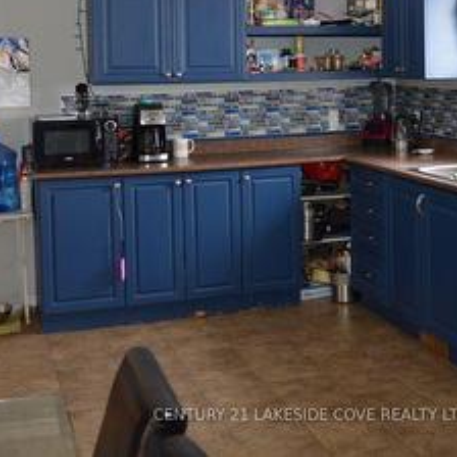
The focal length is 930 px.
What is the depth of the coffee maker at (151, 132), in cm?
548.4
